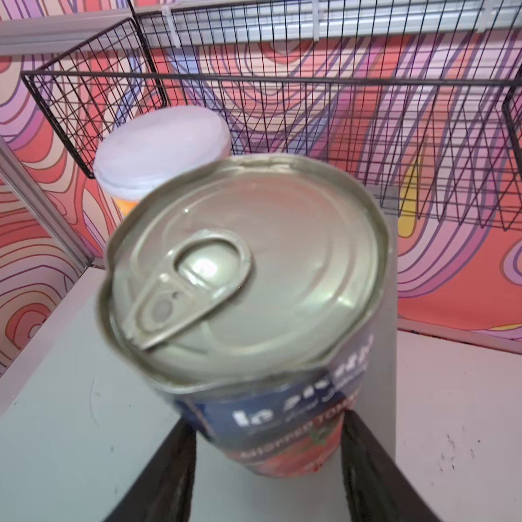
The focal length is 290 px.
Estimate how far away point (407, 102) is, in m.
0.33
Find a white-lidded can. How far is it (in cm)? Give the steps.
Location: (161, 149)
Opposite edges: (99, 184), (219, 114)
Size in the image = √((219 − 99)² + (184 − 114)²) = 139 px
Real size ≈ 7.5 cm
Depth = focal length × real size ÷ size in the image = 290 × 7.5 ÷ 139 = 15.6 cm
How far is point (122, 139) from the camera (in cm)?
16.7
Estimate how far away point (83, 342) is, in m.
0.19
